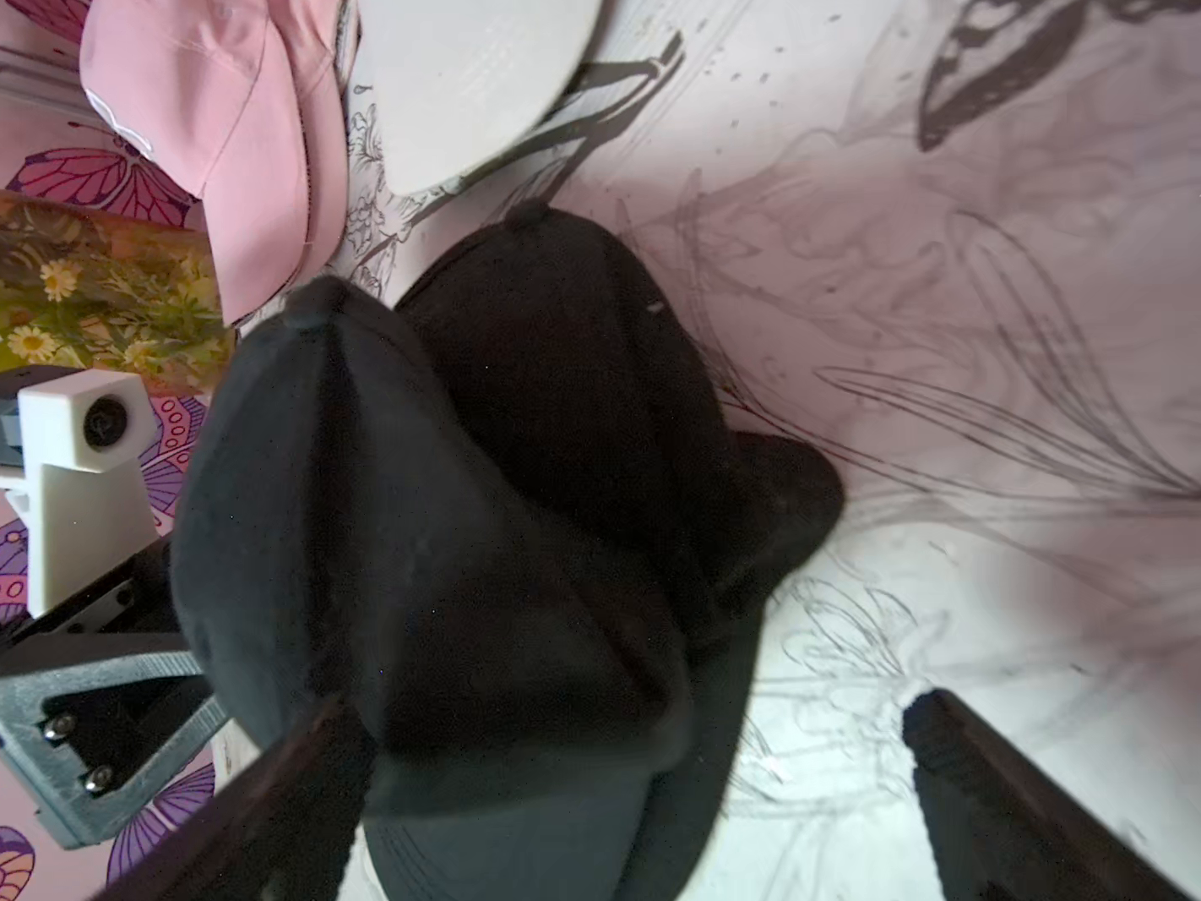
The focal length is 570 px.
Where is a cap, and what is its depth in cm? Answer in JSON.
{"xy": [183, 55], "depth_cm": 29.1}
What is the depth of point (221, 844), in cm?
6.5
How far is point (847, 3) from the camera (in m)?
0.133
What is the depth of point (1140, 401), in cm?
9.9
